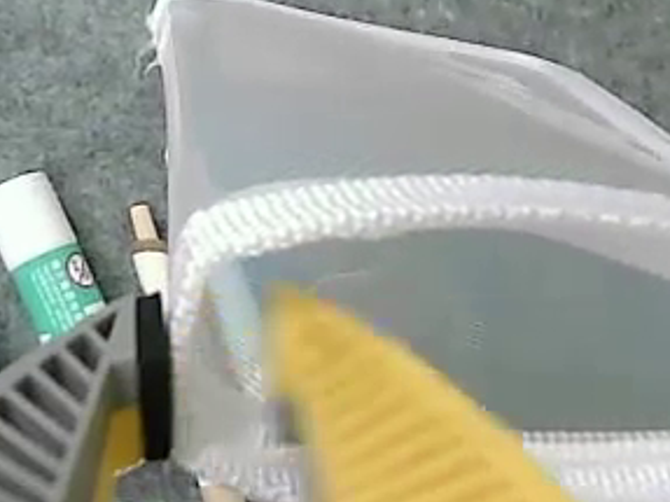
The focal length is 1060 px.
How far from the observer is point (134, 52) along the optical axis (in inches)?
11.88

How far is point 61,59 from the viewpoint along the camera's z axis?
0.295m

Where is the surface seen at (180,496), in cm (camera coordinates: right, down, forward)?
(-4.1, 6.5, 28.9)

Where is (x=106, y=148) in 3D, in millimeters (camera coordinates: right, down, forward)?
(-65, -29, 295)

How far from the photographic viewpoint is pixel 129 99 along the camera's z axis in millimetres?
300

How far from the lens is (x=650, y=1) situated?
354mm

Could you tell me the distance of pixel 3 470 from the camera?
0.095m

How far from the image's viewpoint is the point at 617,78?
346mm

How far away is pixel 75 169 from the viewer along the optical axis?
0.958 ft

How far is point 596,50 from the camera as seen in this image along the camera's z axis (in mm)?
345
